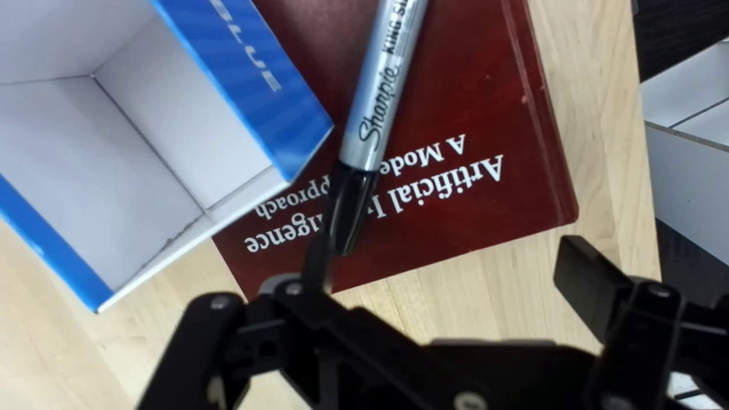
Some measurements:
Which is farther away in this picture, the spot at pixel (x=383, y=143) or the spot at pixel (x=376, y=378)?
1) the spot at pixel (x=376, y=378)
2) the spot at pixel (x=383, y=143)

2) the spot at pixel (x=383, y=143)

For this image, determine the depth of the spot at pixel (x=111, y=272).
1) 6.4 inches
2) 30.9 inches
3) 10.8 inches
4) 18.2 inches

1) 6.4 inches

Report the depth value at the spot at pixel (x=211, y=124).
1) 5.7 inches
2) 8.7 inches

2) 8.7 inches

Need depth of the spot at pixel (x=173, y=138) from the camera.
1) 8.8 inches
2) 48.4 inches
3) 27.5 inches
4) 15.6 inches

1) 8.8 inches

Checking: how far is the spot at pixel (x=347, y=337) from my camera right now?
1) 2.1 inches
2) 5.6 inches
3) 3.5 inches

3) 3.5 inches

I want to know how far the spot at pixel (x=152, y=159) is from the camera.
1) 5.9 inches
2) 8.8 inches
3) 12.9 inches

2) 8.8 inches

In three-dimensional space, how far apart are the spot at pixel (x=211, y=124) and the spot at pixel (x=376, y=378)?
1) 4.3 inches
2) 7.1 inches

2) 7.1 inches

